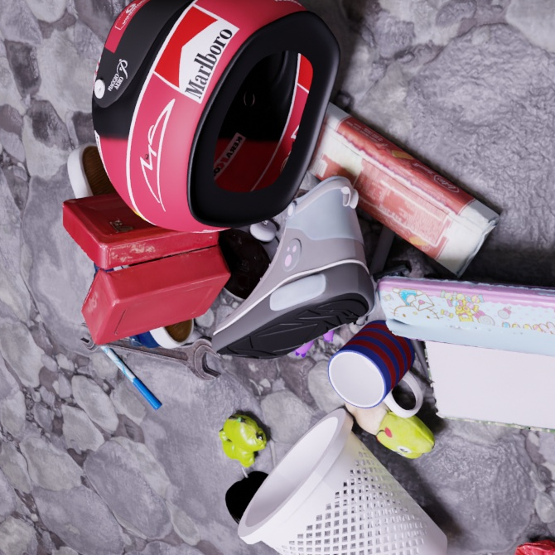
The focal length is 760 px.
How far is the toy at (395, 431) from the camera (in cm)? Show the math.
Endpoints: (347, 404), (432, 449)
Physical span ≈ 11.5 cm
Span in the image = √((432 - 347)² + (449 - 404)²) = 96 px
Depth = focal length × physical span / span in the image = 760 × 11.5 / 96 = 91.0 cm
